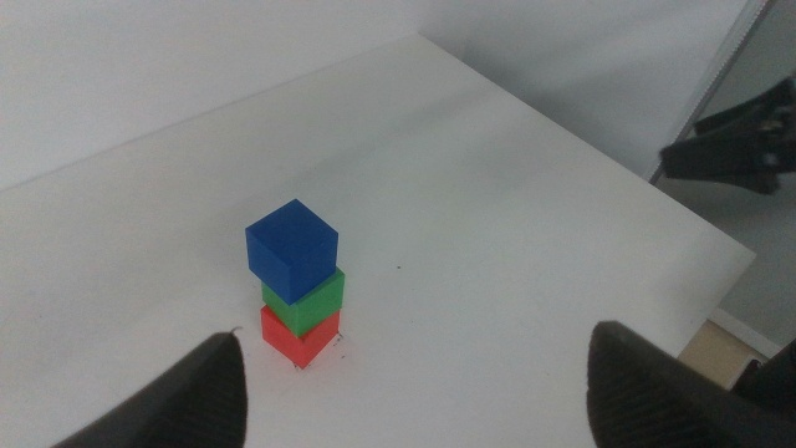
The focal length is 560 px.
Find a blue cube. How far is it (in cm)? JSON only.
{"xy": [291, 240], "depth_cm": 41.3}
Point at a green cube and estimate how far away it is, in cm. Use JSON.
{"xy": [302, 315], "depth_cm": 45.0}
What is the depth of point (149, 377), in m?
0.498
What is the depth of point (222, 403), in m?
0.105
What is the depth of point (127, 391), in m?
0.487
